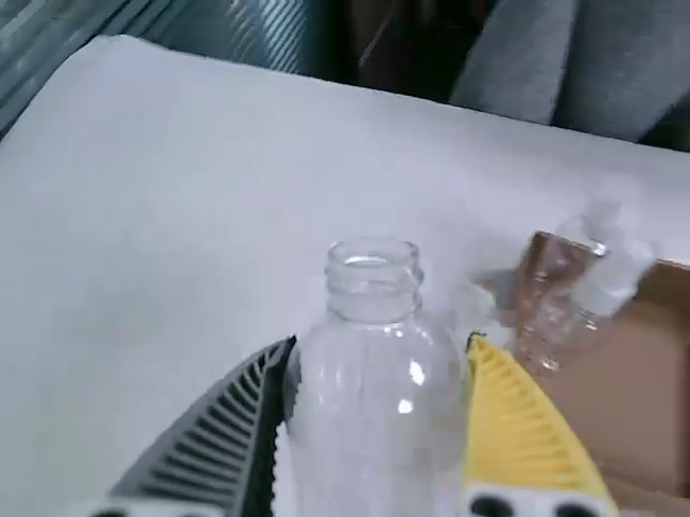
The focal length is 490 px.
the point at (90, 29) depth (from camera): 51.7cm.
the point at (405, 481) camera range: 11.2cm.
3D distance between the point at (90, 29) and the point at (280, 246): 34.5cm.
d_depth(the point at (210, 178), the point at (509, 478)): 34.2cm.
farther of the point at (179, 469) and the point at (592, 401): The point at (592, 401).
